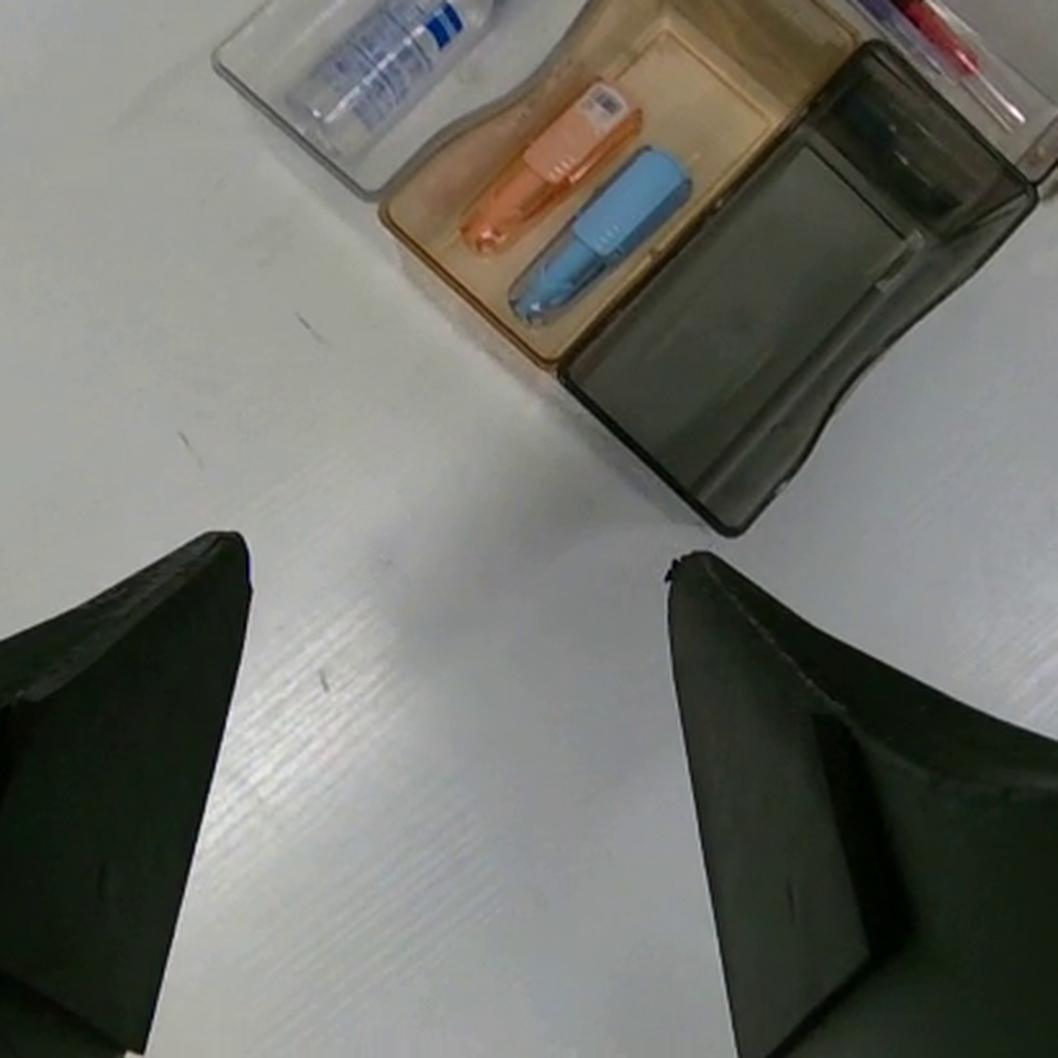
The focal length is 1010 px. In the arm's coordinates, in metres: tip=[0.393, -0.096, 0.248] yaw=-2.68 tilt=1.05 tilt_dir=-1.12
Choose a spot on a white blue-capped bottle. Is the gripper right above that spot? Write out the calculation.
White blue-capped bottle: pixel (432, 19)
Spot straight below the gripper: (476, 599)
Gap right in the picture ≈ -0.017 m
Gap up in the picture ≈ 0.211 m
Picture right, in the arm's axes = (cos(yaw), sin(yaw)) = (cos(-2.68), sin(-2.68)) = (-0.895, -0.445)
Picture up, in the arm's axes = (-sin(yaw), cos(yaw)) = (0.445, -0.895)
Move = gap right * picture right + gap up * picture up = -0.017 * (-0.895, -0.445) + 0.211 * (0.445, -0.895) = (0.109, -0.181) m
Goal = tip + move = (0.393, -0.096) + (0.109, -0.181) = (0.502, -0.277) m
Length of the move = sqrt(0.109^2 + (-0.181)^2) = 0.211 m
Lined up (within 0.02 m)? 0.211 >= 0.02, so no
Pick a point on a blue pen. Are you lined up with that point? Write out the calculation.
Blue pen: pixel (650, 188)
Spot straight below the gripper: (476, 599)
Gap right in the picture ≈ 0.065 m
Gap up in the picture ≈ 0.154 m
Picture right, in the arm's axes = (cos(yaw), sin(yaw)) = (cos(-2.68), sin(-2.68)) = (-0.895, -0.445)
Picture up, in the arm's axes = (-sin(yaw), cos(yaw)) = (0.445, -0.895)
Move = gap right * picture right + gap up * picture up = 0.065 * (-0.895, -0.445) + 0.154 * (0.445, -0.895) = (0.010, -0.167) m
Goal = tip + move = (0.393, -0.096) + (0.010, -0.167) = (0.403, -0.263) m
Length of the move = sqrt(0.010^2 + (-0.167)^2) = 0.167 m
Lined up (within 0.02 m)? 0.167 >= 0.02, so no
